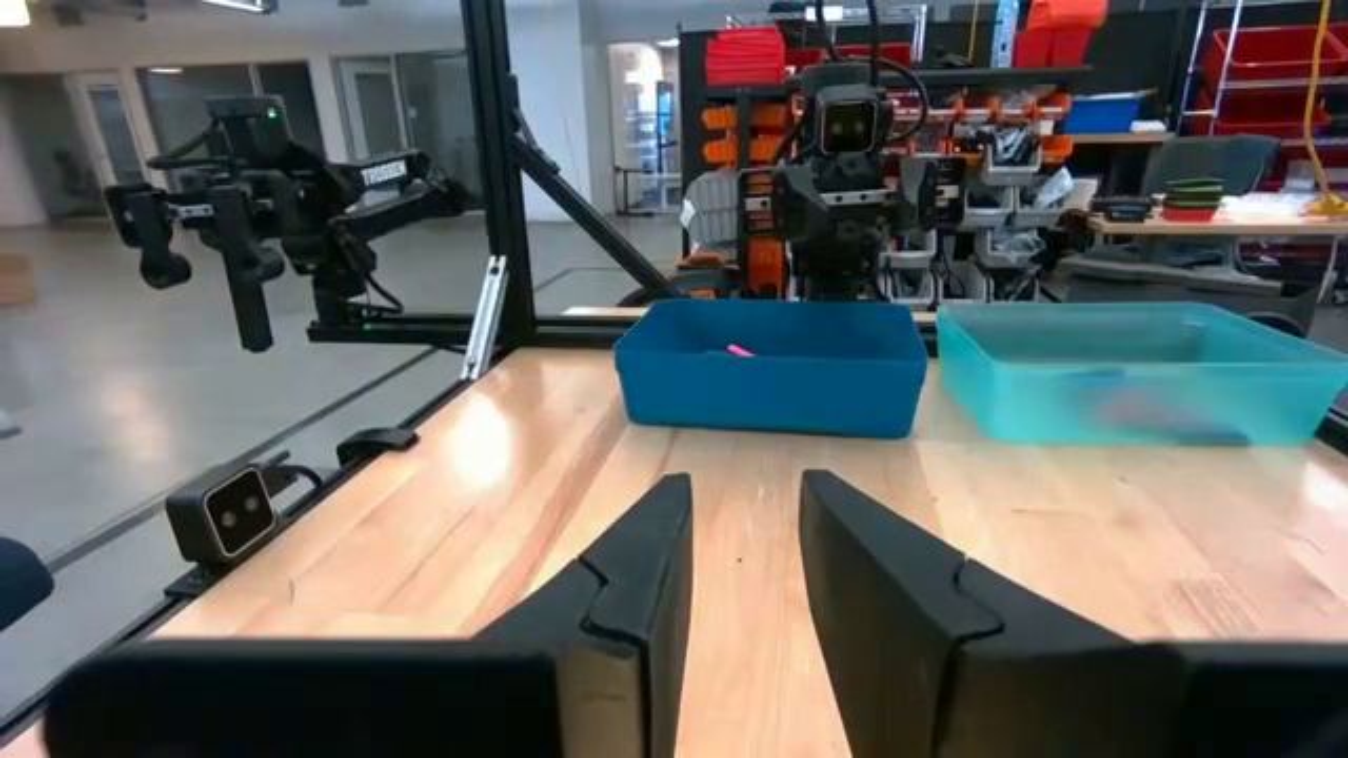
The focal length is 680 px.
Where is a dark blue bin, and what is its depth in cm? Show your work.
Location: (830, 377)
Opposite edges: (617, 363), (925, 371)
Size in the image = √((925 − 617)² + (371 − 363)²) = 308 px
True size ≈ 24.2 cm
Distance from the camera = focal length × true size / size in the image = 680 × 24.2 / 308 = 53.4 cm
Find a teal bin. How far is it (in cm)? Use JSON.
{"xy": [1130, 399], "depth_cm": 50.3}
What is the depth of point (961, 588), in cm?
6.7
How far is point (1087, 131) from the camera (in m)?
2.551
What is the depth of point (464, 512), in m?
0.458
